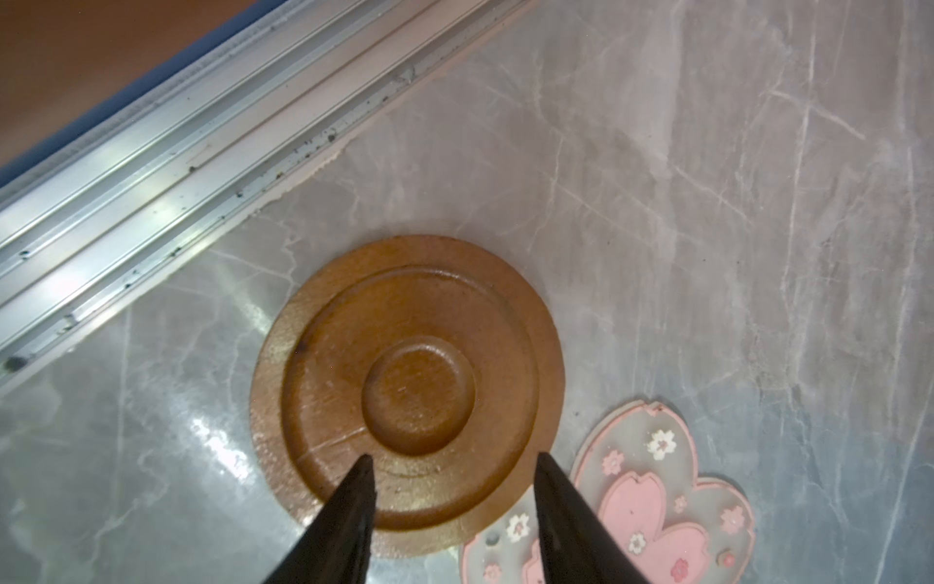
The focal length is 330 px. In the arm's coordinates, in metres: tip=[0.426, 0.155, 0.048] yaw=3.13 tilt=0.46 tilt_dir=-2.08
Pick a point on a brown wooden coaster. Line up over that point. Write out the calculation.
Brown wooden coaster: pixel (406, 390)
Going straight down, the gripper lands at: (434, 427)
Gap right in the picture ≈ -0.010 m
Gap up in the picture ≈ 0.015 m
Picture right, in the arm's axes = (cos(yaw), sin(yaw)) = (cos(3.13), sin(3.13)) = (-1.000, 0.012)
Picture up, in the arm's axes = (-sin(yaw), cos(yaw)) = (-0.012, -1.000)
Move = gap right × picture right + gap up × picture up = -0.010 × (-1.000, 0.012) + 0.015 × (-0.012, -1.000) = (0.010, -0.015) m
Target = tip + move = (0.426, 0.155) + (0.010, -0.015) = (0.436, 0.140) m
Length of the move = √(0.010² + (-0.015)²) = 0.018 m
Lined up before the move (within 0.02 m)? 0.018 < 0.02, so yes
